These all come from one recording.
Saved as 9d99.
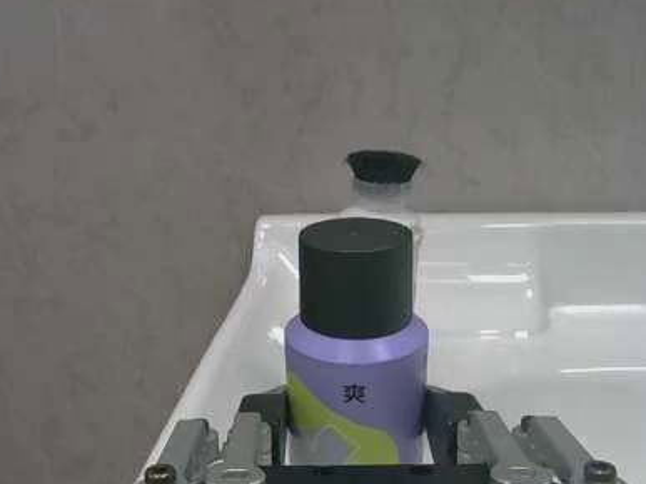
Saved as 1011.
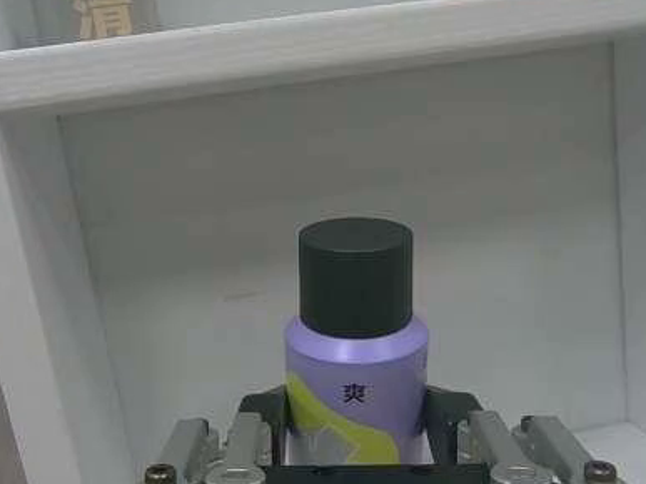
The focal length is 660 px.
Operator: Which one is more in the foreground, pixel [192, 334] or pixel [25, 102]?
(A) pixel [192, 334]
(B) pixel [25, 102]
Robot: B
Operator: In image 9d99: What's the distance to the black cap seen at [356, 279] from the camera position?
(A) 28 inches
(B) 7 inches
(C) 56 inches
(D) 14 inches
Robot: B
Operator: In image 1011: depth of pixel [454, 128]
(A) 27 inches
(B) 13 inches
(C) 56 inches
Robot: B
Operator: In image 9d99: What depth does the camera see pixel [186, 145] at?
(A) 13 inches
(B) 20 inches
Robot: B
